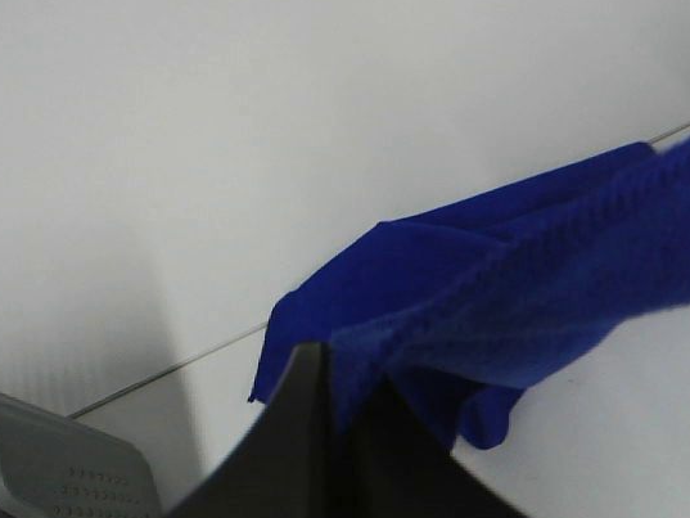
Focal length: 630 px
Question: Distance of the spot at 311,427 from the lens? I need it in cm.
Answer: Its depth is about 8.8 cm.

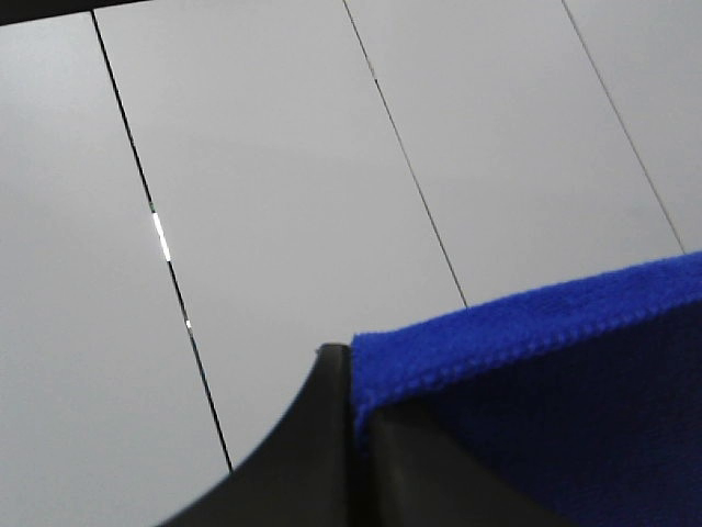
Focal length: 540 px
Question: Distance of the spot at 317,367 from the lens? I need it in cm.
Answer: Its depth is about 10.3 cm.

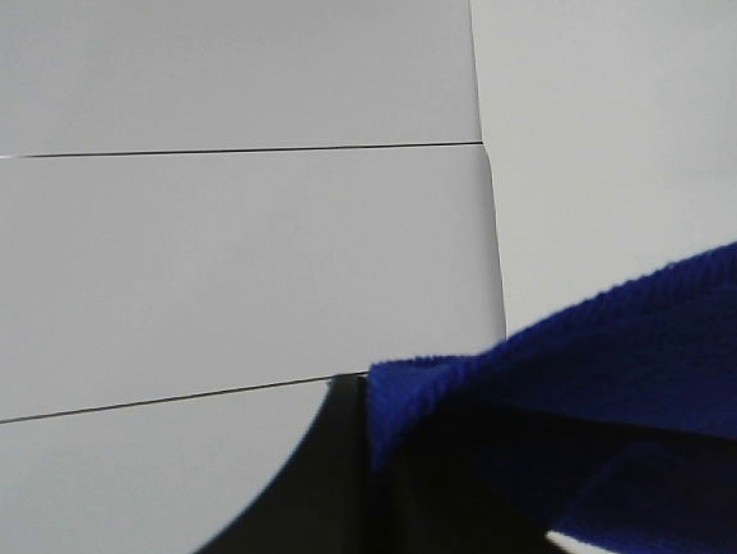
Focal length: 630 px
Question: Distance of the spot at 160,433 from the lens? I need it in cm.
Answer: Its depth is about 95.4 cm.

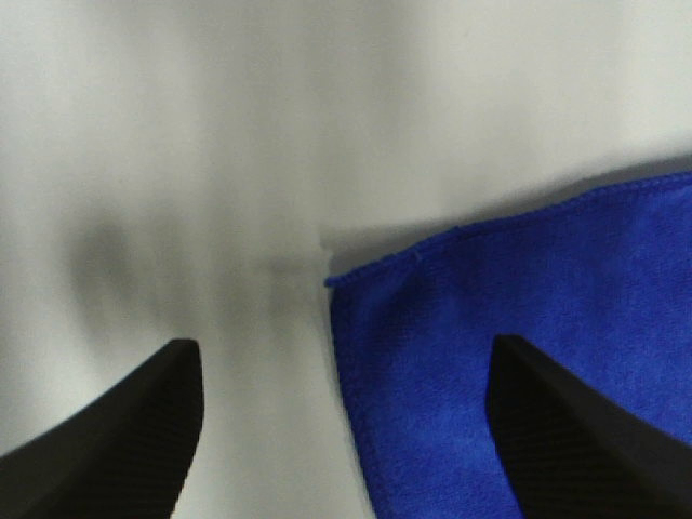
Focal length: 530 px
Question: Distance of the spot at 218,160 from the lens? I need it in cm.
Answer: Its depth is about 13.1 cm.

